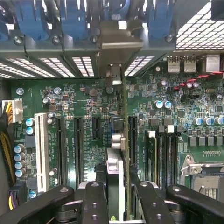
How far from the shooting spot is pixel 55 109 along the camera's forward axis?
20.7 cm

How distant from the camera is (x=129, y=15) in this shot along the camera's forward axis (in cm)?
9.4

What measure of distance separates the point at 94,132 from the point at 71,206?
10.9cm

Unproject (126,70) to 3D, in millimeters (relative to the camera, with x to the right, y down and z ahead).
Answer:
(13, -37, 163)

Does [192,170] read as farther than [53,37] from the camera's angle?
Yes

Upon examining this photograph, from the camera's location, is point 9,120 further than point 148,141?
No

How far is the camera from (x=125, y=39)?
101 mm

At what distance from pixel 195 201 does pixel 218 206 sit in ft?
0.03

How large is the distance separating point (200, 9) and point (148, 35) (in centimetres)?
2.8

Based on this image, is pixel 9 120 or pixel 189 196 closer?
pixel 189 196

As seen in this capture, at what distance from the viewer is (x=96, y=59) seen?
12.4cm

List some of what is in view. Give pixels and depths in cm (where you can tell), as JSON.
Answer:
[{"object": "green motherboard", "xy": [76, 97], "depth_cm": 20.8}, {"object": "gpu", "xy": [117, 164]}]

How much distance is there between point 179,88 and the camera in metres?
0.19

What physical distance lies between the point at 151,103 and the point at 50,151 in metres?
0.13

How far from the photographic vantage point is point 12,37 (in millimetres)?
97

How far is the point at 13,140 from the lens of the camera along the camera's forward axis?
0.21m

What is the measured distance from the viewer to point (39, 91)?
206mm

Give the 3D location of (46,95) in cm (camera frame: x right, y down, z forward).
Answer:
(-7.4, -1.9, 20.6)
